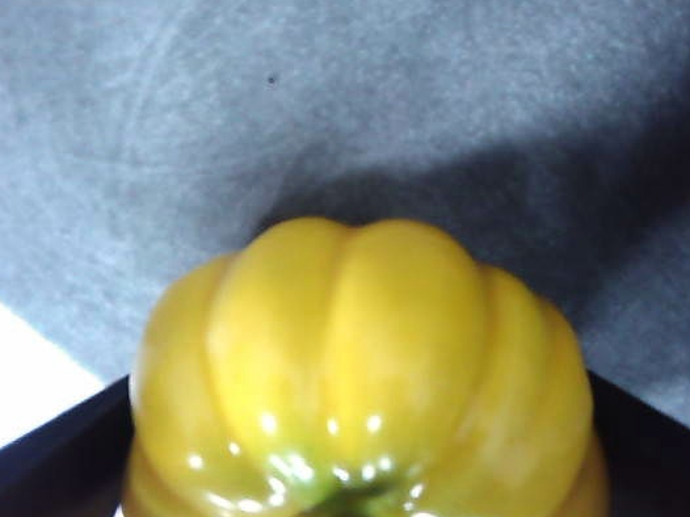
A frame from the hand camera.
(1) Find the distance between the spot at (638, 22) and the camera.
a: 33.2 cm b: 14.4 cm c: 9.5 cm d: 21.9 cm
Solution: c: 9.5 cm
(2) At what distance from the camera does the spot at (304, 361) appear?
a: 4.5 cm b: 7.9 cm c: 13.8 cm
Solution: b: 7.9 cm
(3) Which one is closer to the lens, the spot at (551, 105) or the spot at (9, 333), in this image?
a: the spot at (9, 333) b: the spot at (551, 105)
Solution: b: the spot at (551, 105)
(4) Can you estimate how far the spot at (457, 7) is from the spot at (207, 135)?
a: 5.1 cm b: 2.7 cm c: 1.4 cm d: 0.7 cm
Solution: a: 5.1 cm
(5) Find the depth of the spot at (457, 7).
a: 1.3 cm b: 2.5 cm c: 5.0 cm d: 9.7 cm
Solution: d: 9.7 cm
(6) What's the distance to the spot at (49, 465) from the camera position?
a: 8.8 cm b: 6.2 cm
Solution: a: 8.8 cm
